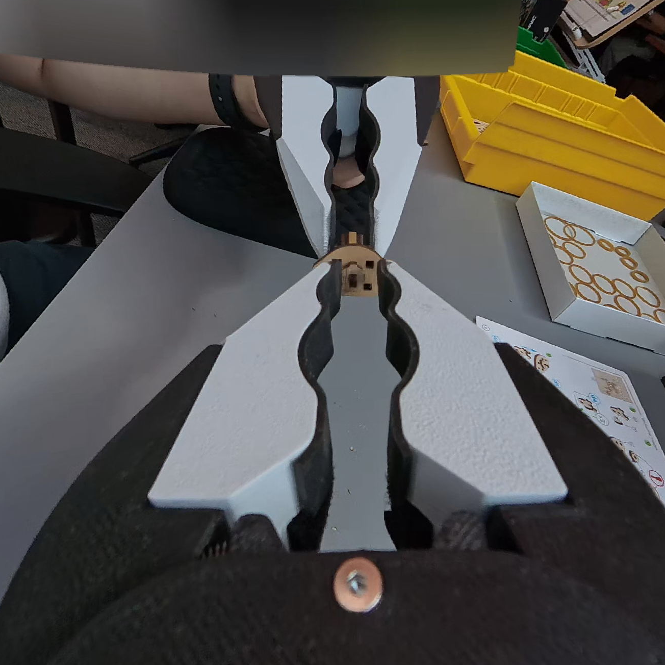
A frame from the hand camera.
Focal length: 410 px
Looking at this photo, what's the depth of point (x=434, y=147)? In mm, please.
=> Approx. 494mm
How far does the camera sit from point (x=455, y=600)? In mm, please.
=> Approx. 51mm
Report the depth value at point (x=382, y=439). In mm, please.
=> Approx. 248mm
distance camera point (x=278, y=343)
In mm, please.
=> Approx. 97mm
